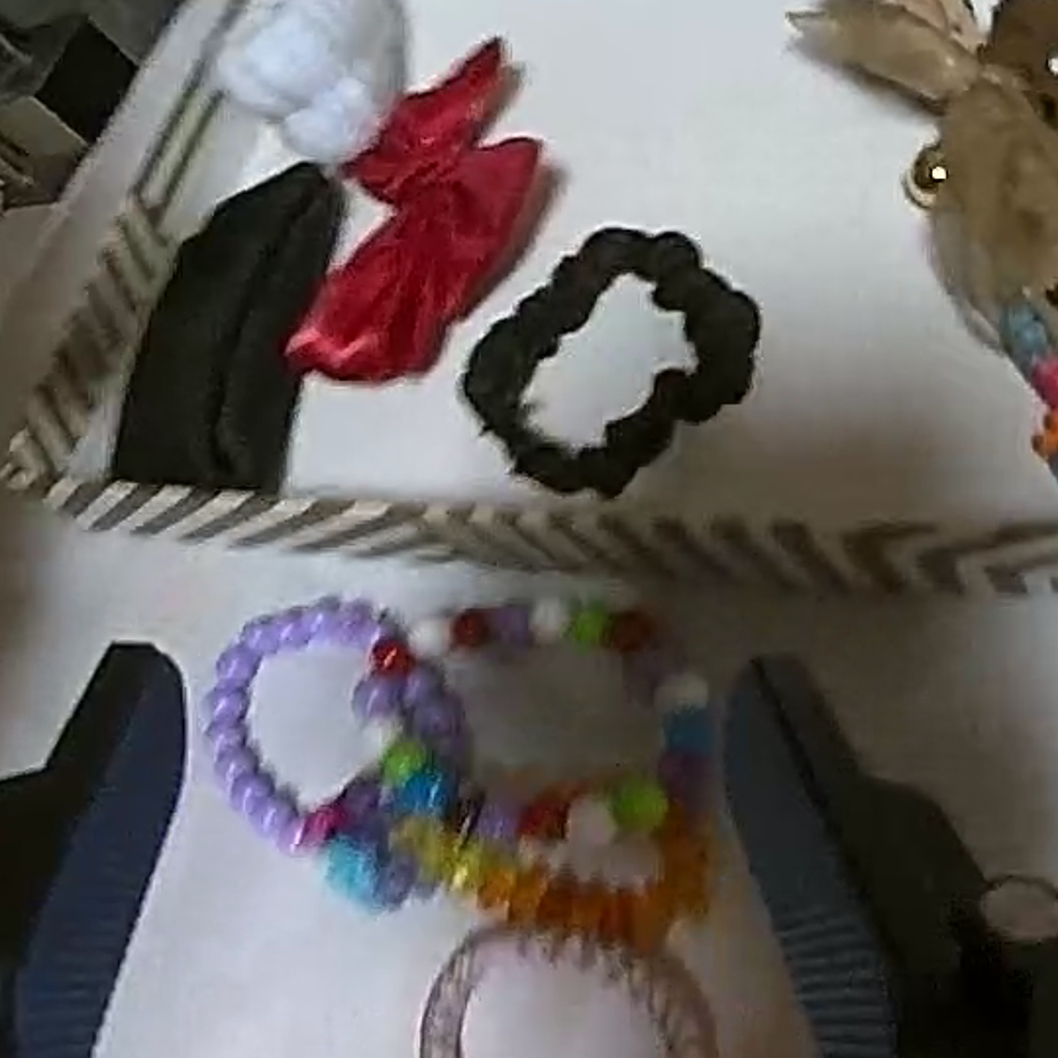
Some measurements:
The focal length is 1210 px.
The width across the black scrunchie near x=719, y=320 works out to 61 mm.
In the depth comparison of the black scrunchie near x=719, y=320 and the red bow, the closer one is the black scrunchie.
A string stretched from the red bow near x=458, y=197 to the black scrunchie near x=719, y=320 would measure 82 mm.
